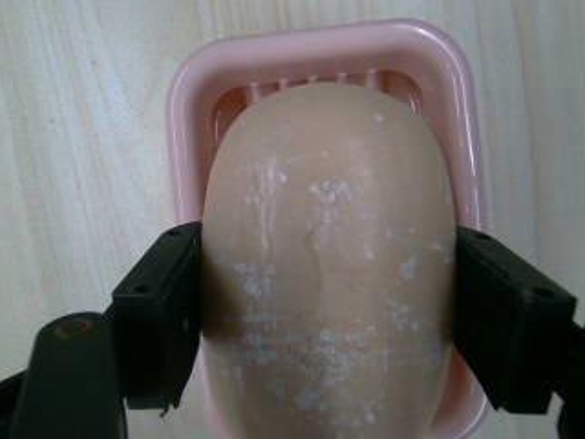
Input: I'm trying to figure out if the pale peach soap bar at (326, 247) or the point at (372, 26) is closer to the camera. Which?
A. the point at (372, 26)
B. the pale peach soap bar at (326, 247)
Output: B
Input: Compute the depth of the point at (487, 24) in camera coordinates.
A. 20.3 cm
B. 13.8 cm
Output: B
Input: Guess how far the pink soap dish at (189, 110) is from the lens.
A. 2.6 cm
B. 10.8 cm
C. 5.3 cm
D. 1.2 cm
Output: B
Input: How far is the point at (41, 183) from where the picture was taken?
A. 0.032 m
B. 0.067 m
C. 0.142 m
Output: C
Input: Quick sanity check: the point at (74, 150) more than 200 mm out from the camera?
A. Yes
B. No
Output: B
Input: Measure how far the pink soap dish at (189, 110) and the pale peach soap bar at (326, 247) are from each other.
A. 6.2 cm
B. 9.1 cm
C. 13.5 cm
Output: A
